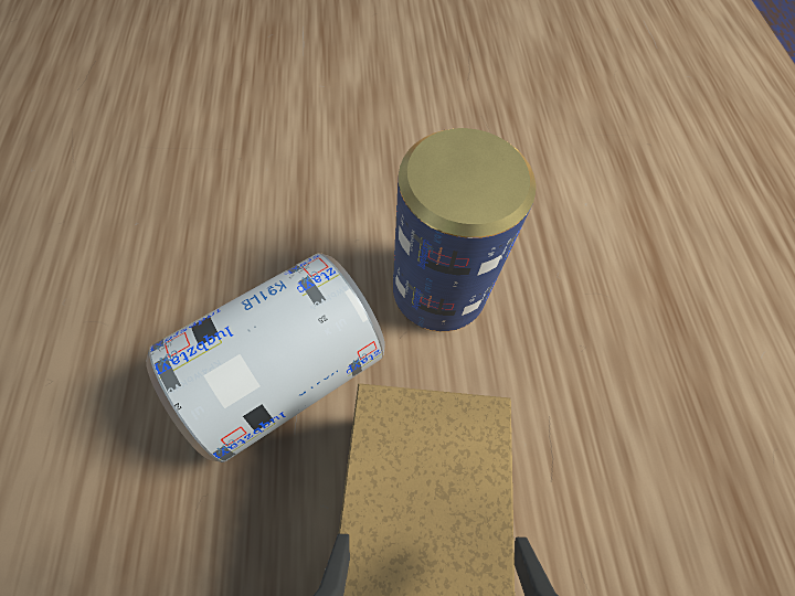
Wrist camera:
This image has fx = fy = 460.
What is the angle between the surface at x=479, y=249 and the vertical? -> 0 deg
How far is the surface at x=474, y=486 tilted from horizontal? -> 0 deg
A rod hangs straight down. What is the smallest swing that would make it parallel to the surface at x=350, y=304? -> 68 deg
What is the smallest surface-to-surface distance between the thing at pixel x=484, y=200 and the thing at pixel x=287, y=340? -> 3.0cm
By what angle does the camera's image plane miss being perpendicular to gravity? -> 26 deg
